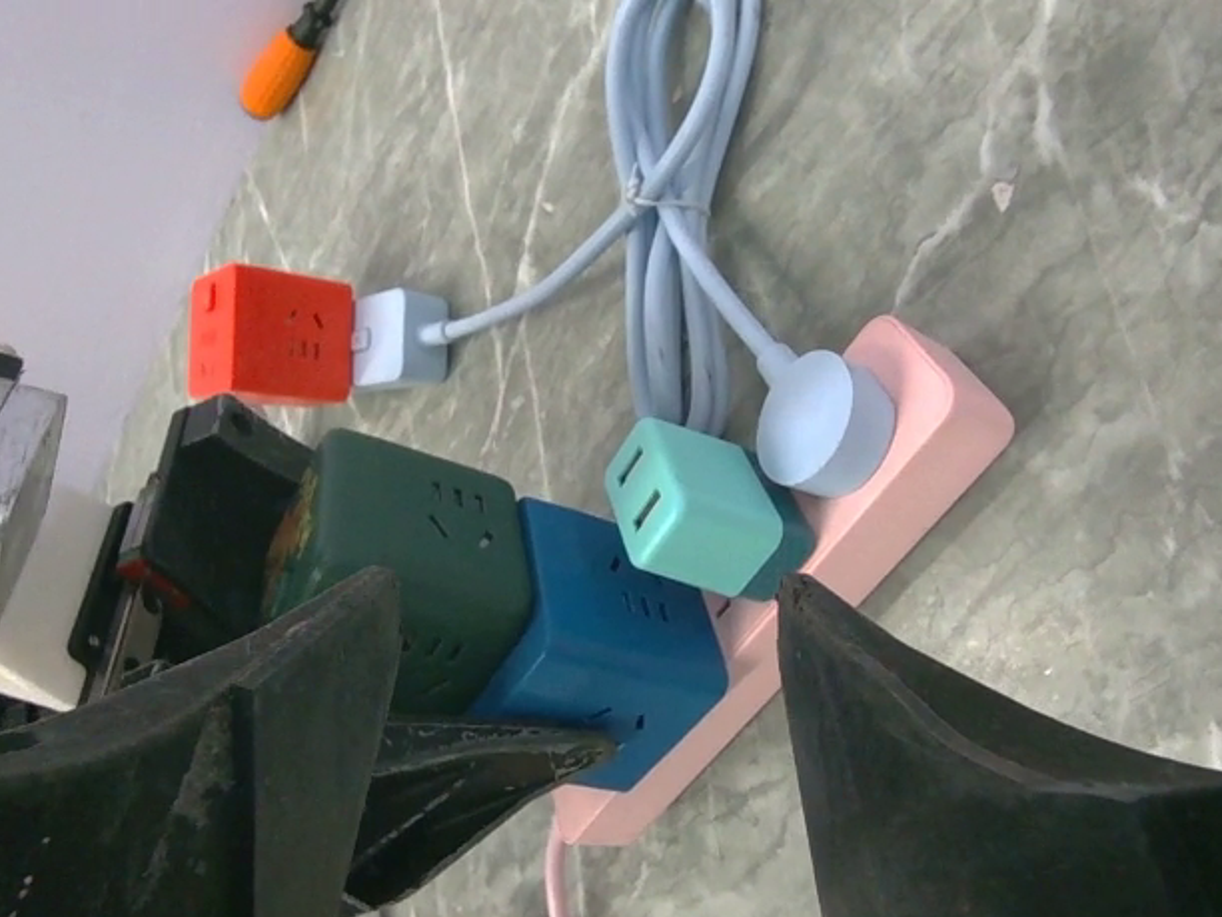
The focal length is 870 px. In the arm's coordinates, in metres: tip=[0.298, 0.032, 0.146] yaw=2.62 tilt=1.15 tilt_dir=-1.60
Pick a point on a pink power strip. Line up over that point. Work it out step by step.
Pink power strip: pixel (869, 524)
Where the gripper would land: (953, 562)
Offset right in the picture ≈ -0.006 m
Offset up in the picture ≈ 0.010 m
Picture right, in the arm's axes = (cos(yaw), sin(yaw)) = (cos(2.62), sin(2.62)) = (-0.867, 0.498)
Picture up, in the arm's axes = (-sin(yaw), cos(yaw)) = (-0.498, -0.867)
Move = offset right × picture right + offset up × picture up = -0.006 × (-0.867, 0.498) + 0.010 × (-0.498, -0.867) = (0.000, -0.012) m
Goal = tip + move = (0.298, 0.032) + (0.000, -0.012) = (0.298, 0.020) m
Length of the move = √(0.000² + (-0.012)²) = 0.012 m
Already lined up (within 0.02 m)? 0.012 < 0.02, so yes
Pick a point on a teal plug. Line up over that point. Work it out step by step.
Teal plug: pixel (699, 520)
Where the gripper would land: (953, 562)
Offset right in the picture ≈ -0.030 m
Offset up in the picture ≈ 0.012 m
Picture right, in the arm's axes = (cos(yaw), sin(yaw)) = (cos(2.62), sin(2.62)) = (-0.867, 0.498)
Picture up, in the arm's axes = (-sin(yaw), cos(yaw)) = (-0.498, -0.867)
Move = offset right × picture right + offset up × picture up = -0.030 × (-0.867, 0.498) + 0.012 × (-0.498, -0.867) = (0.020, -0.025) m
Goal = tip + move = (0.298, 0.032) + (0.020, -0.025) = (0.318, 0.007) m
Length of the move = √(0.020² + (-0.025)²) = 0.032 m
Already lined up (within 0.02 m)? 0.032 ≥ 0.02, so no
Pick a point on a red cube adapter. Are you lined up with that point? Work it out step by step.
Red cube adapter: pixel (270, 314)
Where the gripper would land: (953, 562)
Offset right in the picture ≈ -0.301 m
Offset up in the picture ≈ 0.112 m
Picture right, in the arm's axes = (cos(yaw), sin(yaw)) = (cos(2.62), sin(2.62)) = (-0.867, 0.498)
Picture up, in the arm's axes = (-sin(yaw), cos(yaw)) = (-0.498, -0.867)
Move = offset right × picture right + offset up × picture up = -0.301 × (-0.867, 0.498) + 0.112 × (-0.498, -0.867) = (0.205, -0.247) m
Goal = tip + move = (0.298, 0.032) + (0.205, -0.247) = (0.503, -0.215) m
Length of the move = √(0.205² + (-0.247)²) = 0.321 m
Lined up (within 0.02 m)? 0.321 ≥ 0.02, so no
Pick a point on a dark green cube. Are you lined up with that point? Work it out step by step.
Dark green cube: pixel (400, 510)
Where the gripper would land: (953, 562)
Offset right in the picture ≈ -0.087 m
Offset up in the picture ≈ 0.015 m
Picture right, in the arm's axes = (cos(yaw), sin(yaw)) = (cos(2.62), sin(2.62)) = (-0.867, 0.498)
Picture up, in the arm's axes = (-sin(yaw), cos(yaw)) = (-0.498, -0.867)
Move = offset right × picture right + offset up × picture up = -0.087 × (-0.867, 0.498) + 0.015 × (-0.498, -0.867) = (0.068, -0.056) m
Goal = tip + move = (0.298, 0.032) + (0.068, -0.056) = (0.366, -0.024) m
Length of the move = √(0.068² + (-0.056)²) = 0.088 m
Lined up (within 0.02 m)? 0.088 ≥ 0.02, so no
